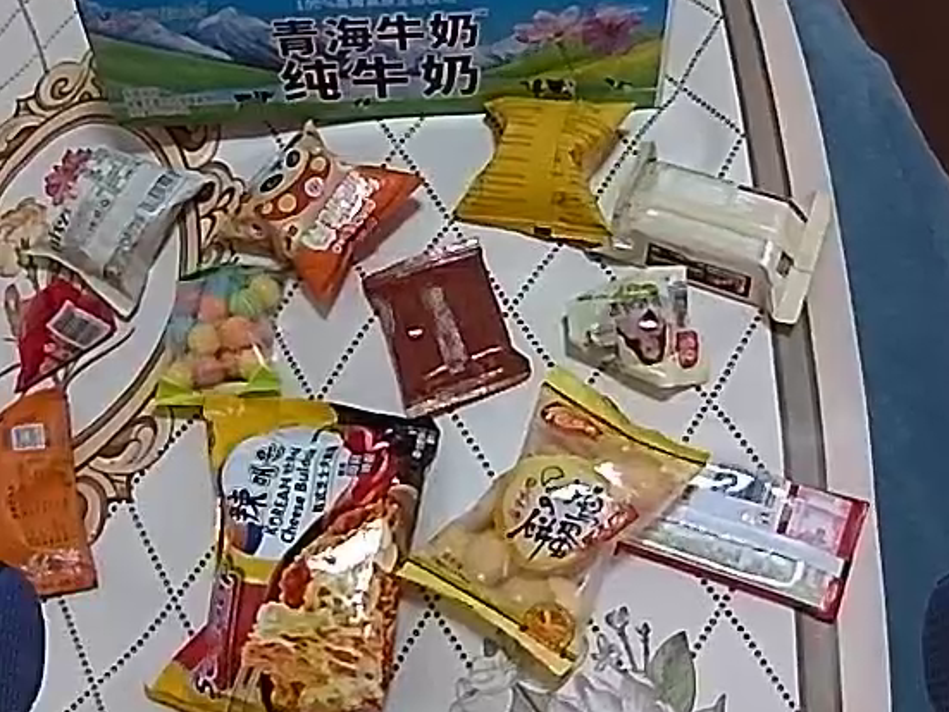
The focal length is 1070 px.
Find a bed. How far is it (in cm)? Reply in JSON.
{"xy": [922, 197], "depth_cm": 51.3}
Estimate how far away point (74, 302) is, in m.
0.529
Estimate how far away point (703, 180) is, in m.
0.495
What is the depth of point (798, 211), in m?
0.487
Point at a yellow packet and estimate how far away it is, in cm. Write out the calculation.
Location: (546, 166)
Opposite edges: (529, 235), (553, 101)
Apparent size = sqrt((553 - 529)**2 + (235 - 101)**2) = 136 px
Physical size ~ 7.0 cm
Depth = focal length * physical size / apparent size = 1070 * 7.0 / 136 = 55.1 cm
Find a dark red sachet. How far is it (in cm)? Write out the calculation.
Location: (443, 326)
Opposite edges: (387, 350), (502, 306)
Apparent size = sqrt((502 - 387)**2 + (350 - 306)**2) = 123 px
Physical size ~ 5.6 cm
Depth = focal length * physical size / apparent size = 1070 * 5.6 / 123 = 48.7 cm
